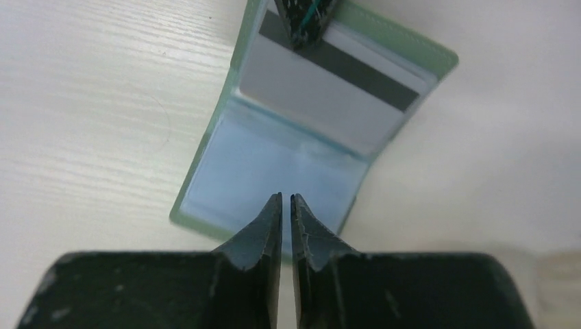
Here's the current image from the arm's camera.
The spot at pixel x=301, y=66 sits 15 centimetres from the camera.
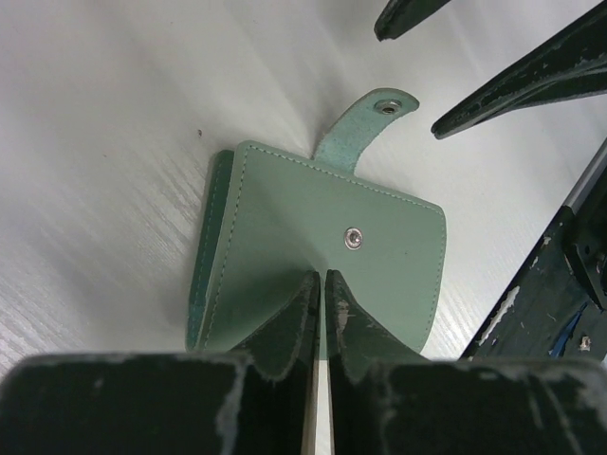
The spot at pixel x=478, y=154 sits 23 centimetres from the camera.
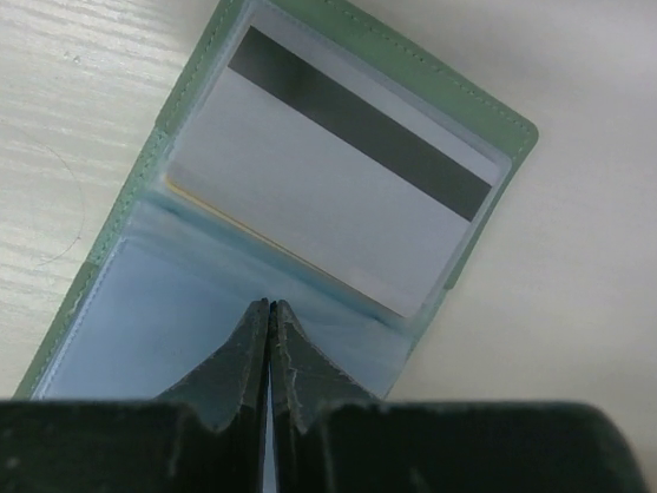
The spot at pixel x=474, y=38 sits 17 centimetres from the camera.
